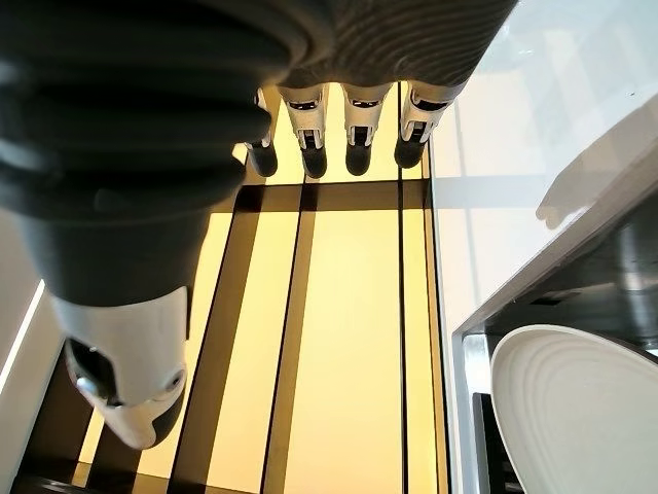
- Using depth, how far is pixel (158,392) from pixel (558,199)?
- 20.0 cm
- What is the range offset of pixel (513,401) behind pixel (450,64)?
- 17.8 cm
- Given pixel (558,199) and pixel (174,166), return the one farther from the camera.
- pixel (558,199)
